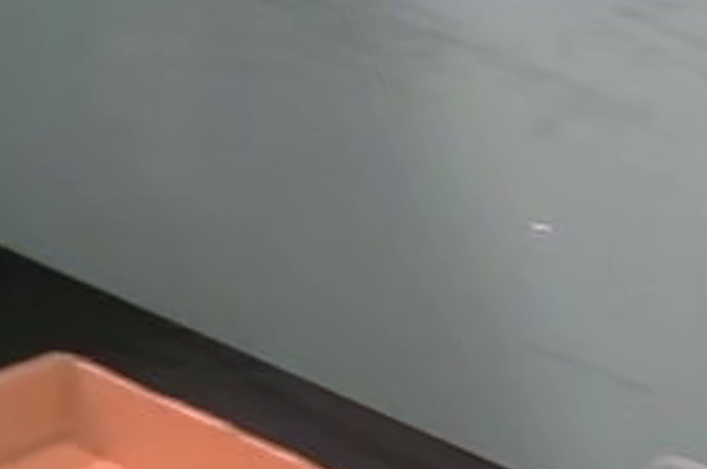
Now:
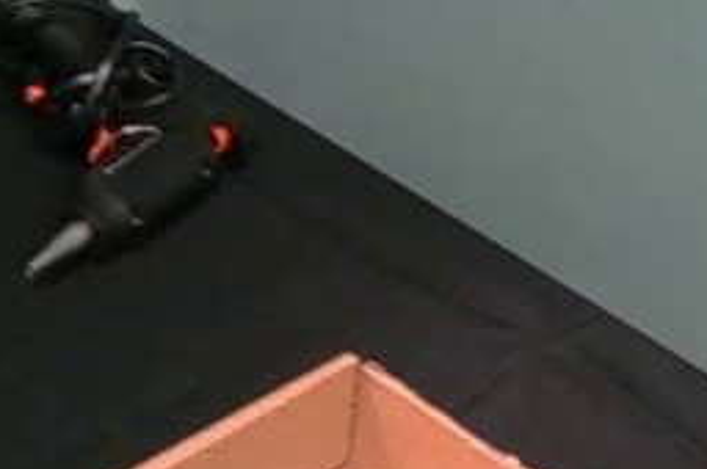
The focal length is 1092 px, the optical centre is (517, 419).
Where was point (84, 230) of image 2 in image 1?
out of view
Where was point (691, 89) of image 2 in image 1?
[350, 244]
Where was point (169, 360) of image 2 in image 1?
out of view
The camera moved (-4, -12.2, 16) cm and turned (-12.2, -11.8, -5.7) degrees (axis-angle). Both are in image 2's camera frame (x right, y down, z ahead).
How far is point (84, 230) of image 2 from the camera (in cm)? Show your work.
Same point in image 1: out of view, so can't triangulate
Depth by eye ≈ 36.6 cm
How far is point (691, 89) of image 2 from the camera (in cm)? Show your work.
Same point in image 1: (350, 244)
Lens distortion: small
Without the rotation = (350, 244) rotated by (12.2, 11.8, 5.7) degrees = (605, -10)
Disparity in y = -10 - 89 = -99 px
Pixels from centre = -10 - 419 = -429 px
Depth = (focal length * move down - pixels from centre * move ahead) / disparity = (1092 * (-12.2) - (-429) * 16) / (-99) = (-13322.4 - (-6864)) / (-99) = -6458.4 / (-99) = 65.2 cm
